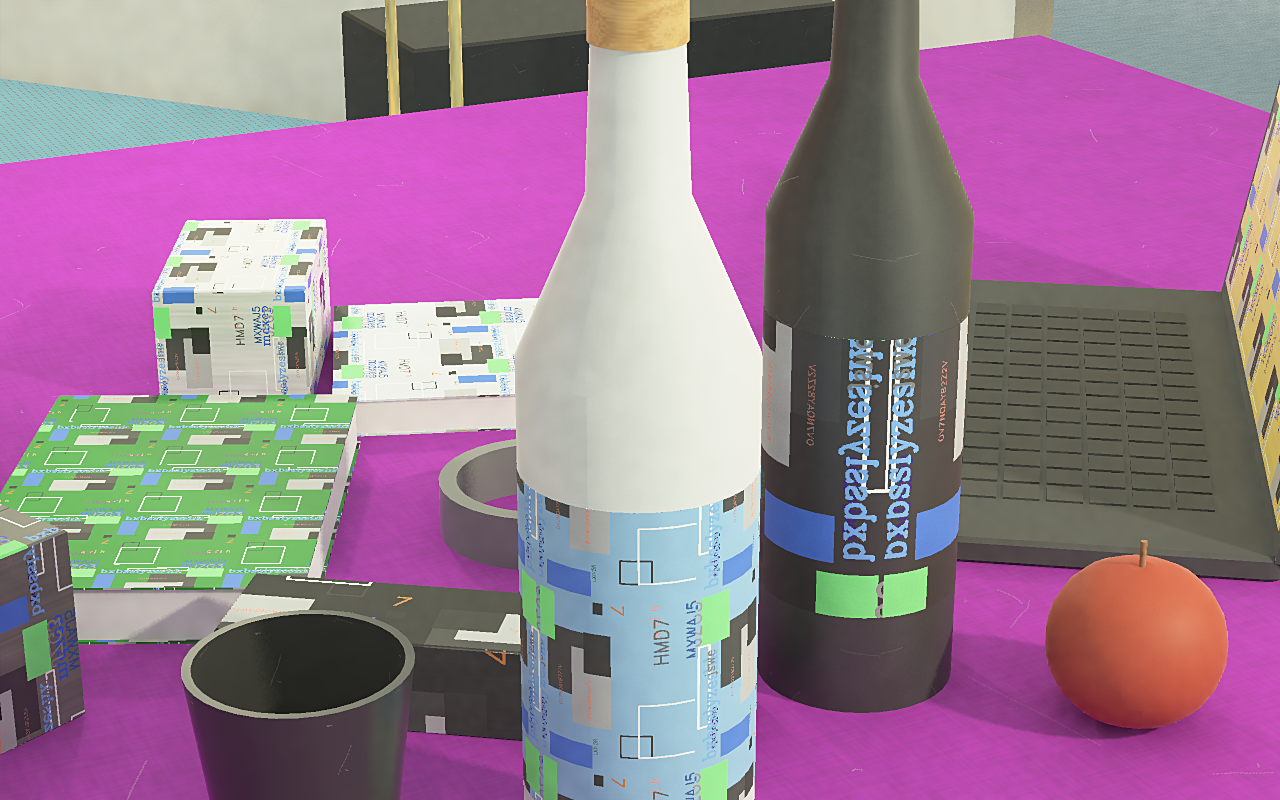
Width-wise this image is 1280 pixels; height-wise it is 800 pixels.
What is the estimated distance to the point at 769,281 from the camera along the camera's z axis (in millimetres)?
869

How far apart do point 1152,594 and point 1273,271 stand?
34.7 centimetres

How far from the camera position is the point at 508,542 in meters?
1.016

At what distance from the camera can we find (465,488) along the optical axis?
1069mm

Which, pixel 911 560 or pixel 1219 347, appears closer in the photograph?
pixel 911 560

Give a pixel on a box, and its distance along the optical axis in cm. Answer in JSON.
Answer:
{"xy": [243, 308], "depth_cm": 116.9}

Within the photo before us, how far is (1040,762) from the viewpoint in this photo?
34.18 inches

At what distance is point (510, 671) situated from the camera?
0.872 meters

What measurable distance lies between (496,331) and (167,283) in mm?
173

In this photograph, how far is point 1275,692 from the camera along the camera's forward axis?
917 millimetres

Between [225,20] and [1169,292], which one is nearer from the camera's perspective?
[1169,292]

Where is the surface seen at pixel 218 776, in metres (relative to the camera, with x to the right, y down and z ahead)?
(-0.131, 0.117, 0.744)

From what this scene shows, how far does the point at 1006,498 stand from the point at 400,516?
271mm

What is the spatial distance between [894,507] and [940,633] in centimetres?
6.4

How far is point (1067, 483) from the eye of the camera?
3.518 ft

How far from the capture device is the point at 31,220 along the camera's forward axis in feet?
4.886

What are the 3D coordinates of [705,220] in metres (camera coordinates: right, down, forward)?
(0.041, -0.112, 1.488)

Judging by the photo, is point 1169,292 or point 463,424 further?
point 1169,292
